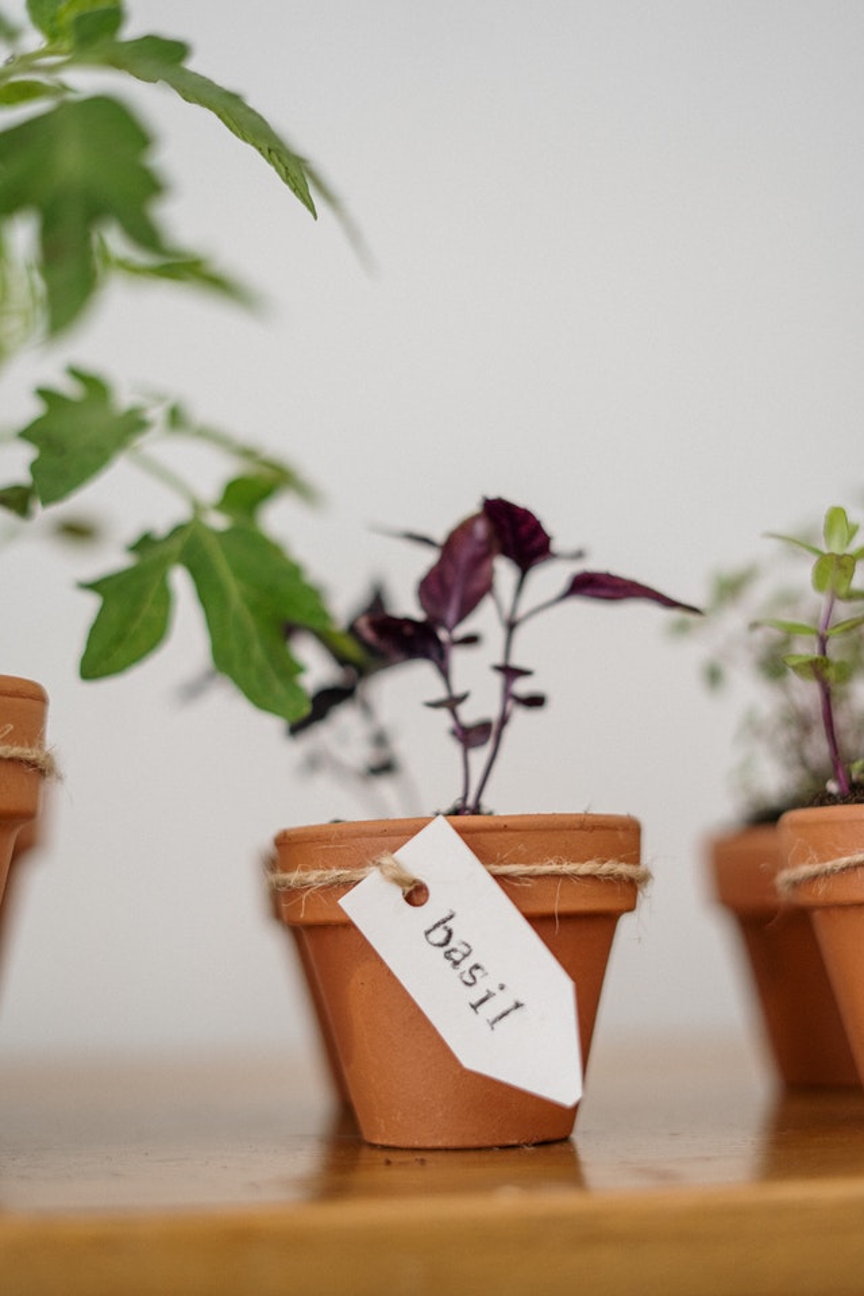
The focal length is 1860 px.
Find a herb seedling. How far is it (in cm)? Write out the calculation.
Position in the image: (459, 601)
Endpoints: (451, 812), (537, 520)
Size in pixels = √((537 - 451)² + (812 - 520)²) = 304 px
Actual size ≈ 7.1 cm
Depth = focal length × actual size / size in pixels = 1860 × 7.1 / 304 = 43.4 cm
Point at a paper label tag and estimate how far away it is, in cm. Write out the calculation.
Position in the image: (474, 967)
Endpoints: (396, 851), (577, 1102)
Size in pixels = √((577 - 396)² + (1102 - 851)²) = 309 px
Actual size ≈ 6.5 cm
Depth = focal length × actual size / size in pixels = 1860 × 6.5 / 309 = 39.1 cm
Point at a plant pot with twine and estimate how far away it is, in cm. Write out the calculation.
Position in the image: (388, 1017)
Endpoints: (344, 1084), (587, 814)
Size in pixels = √((587 - 344)² + (1084 - 814)²) = 363 px
Actual size ≈ 7.8 cm
Depth = focal length × actual size / size in pixels = 1860 × 7.8 / 363 = 40.0 cm
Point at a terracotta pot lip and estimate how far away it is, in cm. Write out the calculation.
Position in the image: (456, 822)
Endpoints: (276, 836), (637, 820)
Size in pixels = √((637 - 276)² + (836 - 820)²) = 361 px
Actual size ≈ 7.8 cm
Depth = focal length × actual size / size in pixels = 1860 × 7.8 / 361 = 40.2 cm
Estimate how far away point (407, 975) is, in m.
0.390
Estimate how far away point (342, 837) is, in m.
0.402
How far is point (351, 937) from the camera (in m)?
0.403
